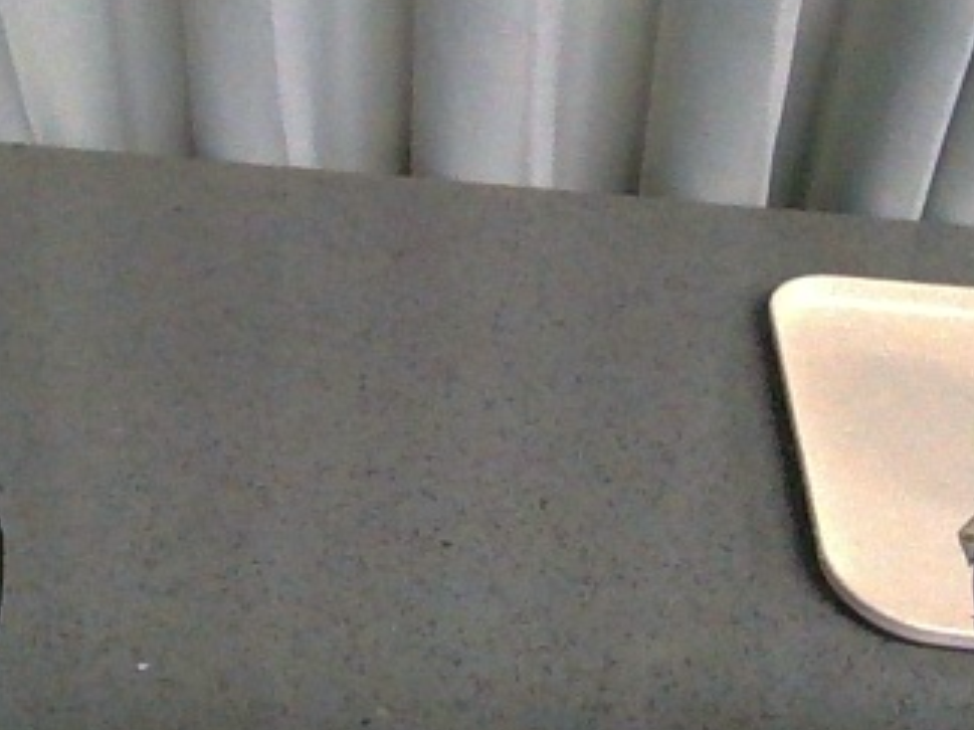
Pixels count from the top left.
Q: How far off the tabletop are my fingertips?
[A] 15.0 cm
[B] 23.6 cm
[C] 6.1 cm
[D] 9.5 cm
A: [B]
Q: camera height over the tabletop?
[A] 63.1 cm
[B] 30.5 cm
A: [B]
